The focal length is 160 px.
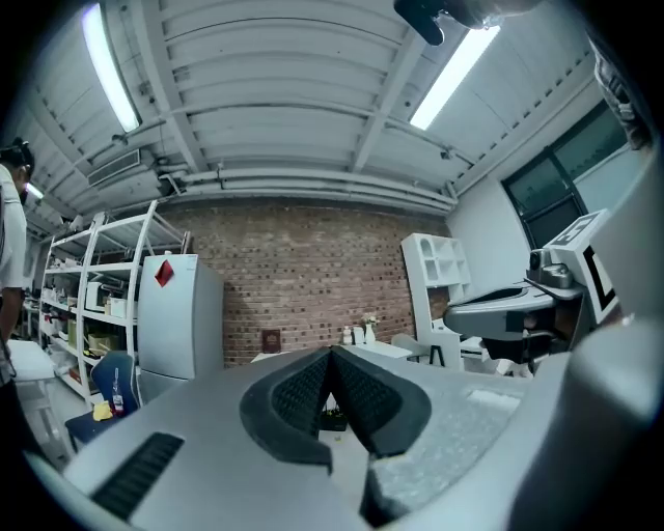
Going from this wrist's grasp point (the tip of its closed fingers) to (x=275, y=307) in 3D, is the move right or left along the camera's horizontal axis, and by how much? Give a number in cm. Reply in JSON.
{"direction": "left", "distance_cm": 57.9}

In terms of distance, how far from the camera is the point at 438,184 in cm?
224.6

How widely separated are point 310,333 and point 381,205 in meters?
1.994

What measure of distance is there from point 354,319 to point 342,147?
6.726ft

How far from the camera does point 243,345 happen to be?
132.7 centimetres

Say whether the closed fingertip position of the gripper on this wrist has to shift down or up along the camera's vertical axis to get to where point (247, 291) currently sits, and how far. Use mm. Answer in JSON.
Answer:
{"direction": "down", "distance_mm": 211}

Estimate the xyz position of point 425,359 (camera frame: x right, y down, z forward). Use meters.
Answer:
(1.035, 1.028, 1.429)

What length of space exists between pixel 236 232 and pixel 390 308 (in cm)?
202.6

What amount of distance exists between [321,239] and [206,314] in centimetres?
138.4

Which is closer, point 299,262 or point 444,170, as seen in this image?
point 299,262

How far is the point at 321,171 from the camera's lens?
62.23 inches

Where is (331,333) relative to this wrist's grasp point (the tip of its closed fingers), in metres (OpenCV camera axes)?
(-0.013, 0.643, 1.438)

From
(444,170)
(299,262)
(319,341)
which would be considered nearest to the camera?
(319,341)

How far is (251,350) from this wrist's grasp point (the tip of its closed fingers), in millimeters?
1651

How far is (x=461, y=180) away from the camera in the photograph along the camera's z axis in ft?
6.687

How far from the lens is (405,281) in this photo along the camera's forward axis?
1.914 meters

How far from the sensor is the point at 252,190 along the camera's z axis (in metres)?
1.637

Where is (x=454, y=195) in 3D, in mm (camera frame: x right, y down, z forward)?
(2055, -1188, 2096)

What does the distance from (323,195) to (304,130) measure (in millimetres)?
836

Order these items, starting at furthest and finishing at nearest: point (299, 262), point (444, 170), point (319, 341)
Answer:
point (444, 170) → point (299, 262) → point (319, 341)

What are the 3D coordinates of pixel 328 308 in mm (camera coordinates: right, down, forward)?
(-38, 447, 1619)

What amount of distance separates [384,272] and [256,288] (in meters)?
1.480

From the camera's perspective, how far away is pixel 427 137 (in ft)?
4.727

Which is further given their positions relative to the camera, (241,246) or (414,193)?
(414,193)

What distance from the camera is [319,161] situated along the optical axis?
6.038 feet

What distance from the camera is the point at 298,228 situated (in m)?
1.822

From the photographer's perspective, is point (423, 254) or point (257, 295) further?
point (423, 254)
